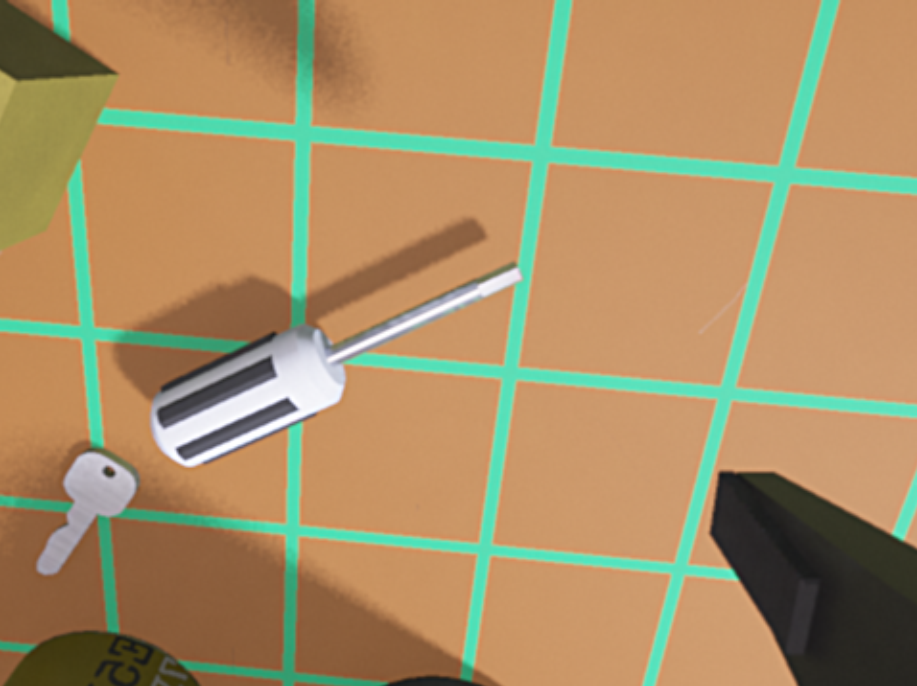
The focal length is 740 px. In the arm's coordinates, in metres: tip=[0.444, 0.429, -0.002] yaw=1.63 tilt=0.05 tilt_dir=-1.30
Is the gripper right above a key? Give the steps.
Key: at (91, 501)
Going straight down, the gripper lands at: (385, 333)
Gap right in the image ≈ -0.086 m
Gap up in the image ≈ -0.055 m
Image right, in the arm's axes = (cos(yaw), sin(yaw)) = (cos(1.63), sin(1.63)) = (-0.059, 0.998)
Image up, in the arm's axes = (-sin(yaw), cos(yaw)) = (-0.998, -0.059)
Move = gap right * image right + gap up * image up = -0.086 * (-0.059, 0.998) + (-0.055) * (-0.998, -0.059) = (0.060, -0.083) m
New position = tip + move = (0.444, 0.429) + (0.060, -0.083) = (0.504, 0.346) m
Distance to move = sqrt(0.060^2 + (-0.083)^2) = 0.102 m
Lined up (within 0.02 m)? 0.102 >= 0.02, so no
